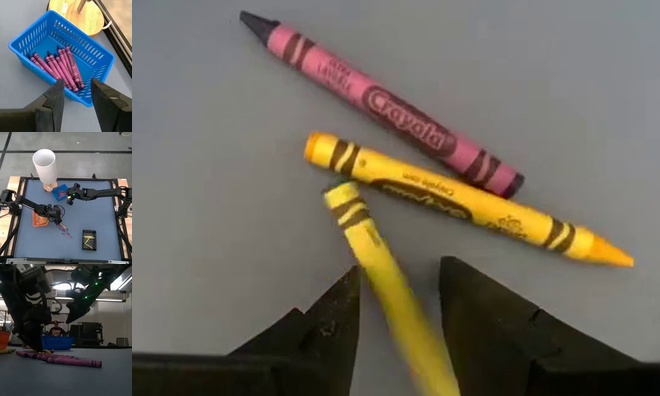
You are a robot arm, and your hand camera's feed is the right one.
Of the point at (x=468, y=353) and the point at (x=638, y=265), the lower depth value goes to the point at (x=468, y=353).
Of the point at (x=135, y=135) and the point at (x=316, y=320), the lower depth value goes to the point at (x=316, y=320).
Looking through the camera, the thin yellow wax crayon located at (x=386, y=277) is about 10.4 centimeters away.
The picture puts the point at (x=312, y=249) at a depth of 10.9 centimeters.
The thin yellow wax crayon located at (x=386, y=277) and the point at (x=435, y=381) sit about 2.9 centimeters from each other.
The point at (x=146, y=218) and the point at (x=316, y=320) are 7.0 centimeters apart.
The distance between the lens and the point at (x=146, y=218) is 10.5 centimeters.
